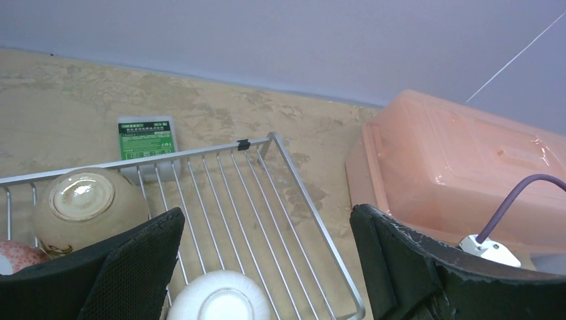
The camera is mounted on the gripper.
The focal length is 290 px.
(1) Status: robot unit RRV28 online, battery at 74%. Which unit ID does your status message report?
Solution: The status message reports unit RRV28.
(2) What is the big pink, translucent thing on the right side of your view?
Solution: It looks like a pink plastic tub or bin.
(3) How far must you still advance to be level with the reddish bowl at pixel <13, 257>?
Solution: About 36 millimetres
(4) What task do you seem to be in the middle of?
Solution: Handling bowls in a dish rack
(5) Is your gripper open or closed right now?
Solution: The gripper is open.
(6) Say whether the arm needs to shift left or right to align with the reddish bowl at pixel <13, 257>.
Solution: Left
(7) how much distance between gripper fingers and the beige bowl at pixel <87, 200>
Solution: About 259 millimetres
